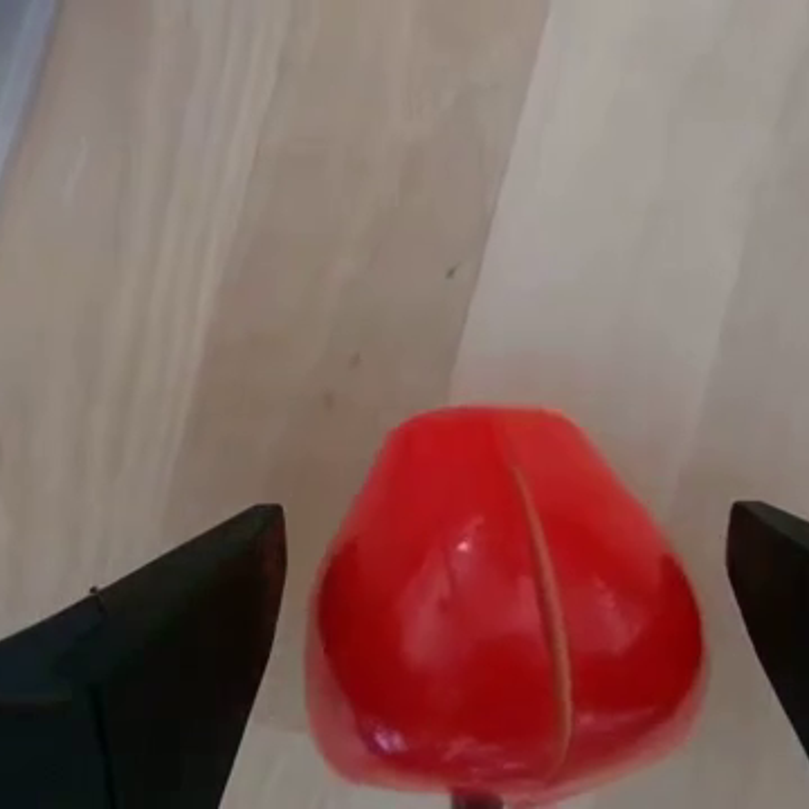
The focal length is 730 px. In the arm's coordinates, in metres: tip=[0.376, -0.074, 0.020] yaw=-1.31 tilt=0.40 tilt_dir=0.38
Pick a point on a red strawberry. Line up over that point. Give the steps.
Red strawberry: at (504, 605)
Where the gripper would land: (506, 532)
Error right in the picture ≈ -0.001 m
Error up in the picture ≈ -0.005 m
Picture right, in the arm's axes = (cos(yaw), sin(yaw)) = (cos(-1.31), sin(-1.31)) = (0.258, -0.966)
Picture up, in the arm's axes = (-sin(yaw), cos(yaw)) = (0.966, 0.258)
Move = error right · picture right + error up · picture up = -0.001 · (0.258, -0.966) + (-0.005) · (0.966, 0.258) = (-0.005, 0.000) m
Goal = tip + move = (0.376, -0.074) + (-0.005, 0.000) = (0.371, -0.074) m
Length of the move = √((-0.005)² + 0.000²) = 0.005 m
Already lined up (within 0.02 m)? 0.005 < 0.02, so yes
